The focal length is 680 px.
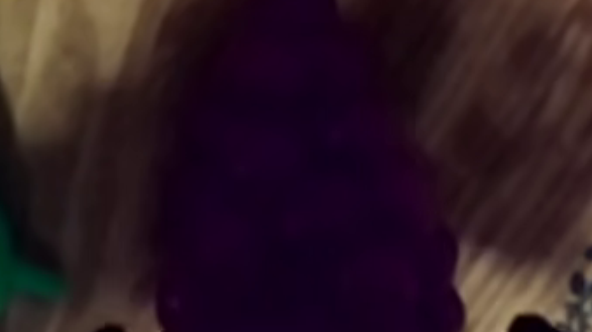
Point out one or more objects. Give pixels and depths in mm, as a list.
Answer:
- wooden board (580, 11): 147 mm

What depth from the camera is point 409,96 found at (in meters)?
0.16

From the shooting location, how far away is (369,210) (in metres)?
0.12

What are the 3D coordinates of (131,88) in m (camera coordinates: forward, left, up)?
(0.154, 0.038, 0.018)

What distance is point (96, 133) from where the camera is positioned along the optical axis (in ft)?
0.52

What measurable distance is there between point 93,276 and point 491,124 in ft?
0.35

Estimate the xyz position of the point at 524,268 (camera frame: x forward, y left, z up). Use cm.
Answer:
(16.7, -5.9, -2.6)

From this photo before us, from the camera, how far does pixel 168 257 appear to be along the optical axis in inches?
5.13

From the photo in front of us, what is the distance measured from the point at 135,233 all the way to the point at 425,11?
88 millimetres

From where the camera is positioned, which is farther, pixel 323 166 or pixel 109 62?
pixel 109 62

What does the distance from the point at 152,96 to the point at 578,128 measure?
0.10m

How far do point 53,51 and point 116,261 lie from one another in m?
0.06

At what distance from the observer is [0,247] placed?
0.15m

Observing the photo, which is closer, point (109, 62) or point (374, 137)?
point (374, 137)

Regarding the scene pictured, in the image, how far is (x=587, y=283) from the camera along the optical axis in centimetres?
16.7

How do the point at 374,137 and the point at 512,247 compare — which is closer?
the point at 374,137

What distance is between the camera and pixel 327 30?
0.416 ft

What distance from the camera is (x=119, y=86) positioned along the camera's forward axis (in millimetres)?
154
